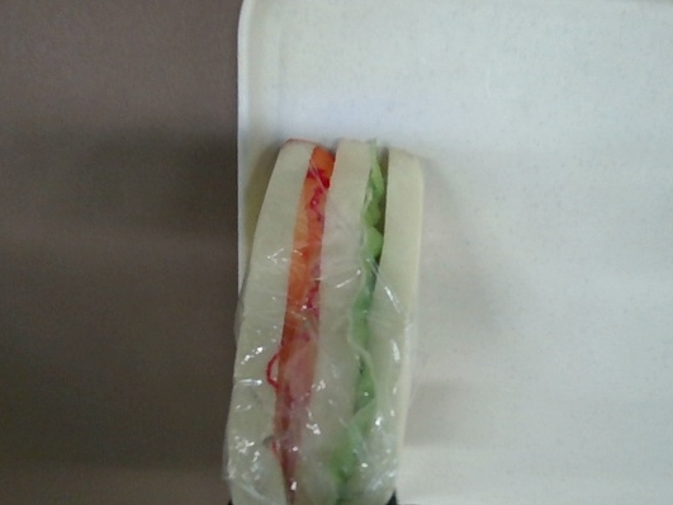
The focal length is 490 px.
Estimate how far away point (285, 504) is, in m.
0.110
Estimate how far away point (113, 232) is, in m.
0.185
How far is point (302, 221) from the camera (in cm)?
13.7
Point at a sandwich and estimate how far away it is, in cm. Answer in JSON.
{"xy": [327, 298], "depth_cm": 12.5}
